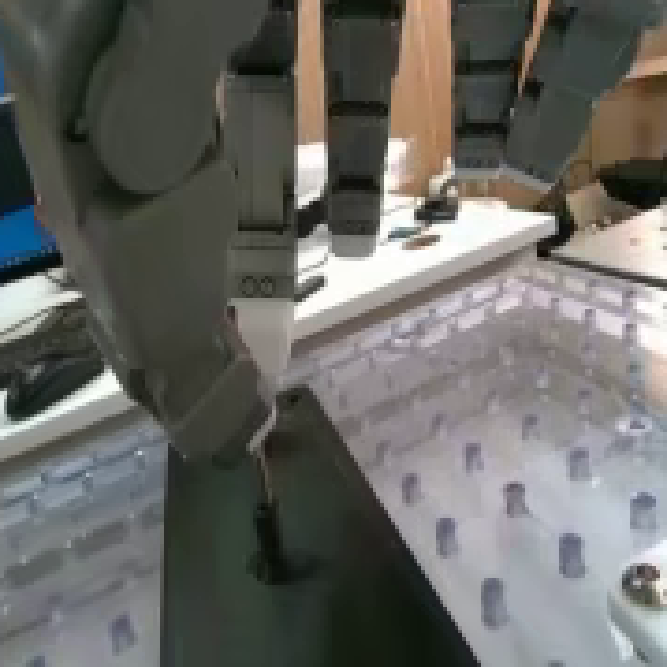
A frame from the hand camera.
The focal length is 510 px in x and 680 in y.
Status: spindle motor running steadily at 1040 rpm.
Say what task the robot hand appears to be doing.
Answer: Handling a small, thin part over a dark plate.
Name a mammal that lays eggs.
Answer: The platypus is a mammal that lays eggs.
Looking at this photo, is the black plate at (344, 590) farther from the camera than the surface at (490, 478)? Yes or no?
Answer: no
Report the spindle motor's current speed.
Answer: The spindle motor is running at 1040 rpm.
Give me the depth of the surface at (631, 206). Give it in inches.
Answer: 87.6 in
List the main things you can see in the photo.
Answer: There is a grey robotic hand, a dark flat plate, a thin part at the fingertips, a clear surface with rows of pegs, a white desk, a computer mouse and part of a screen.
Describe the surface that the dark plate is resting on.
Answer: It is resting on a clear, plastic-looking surface with rows of small raised pegs.
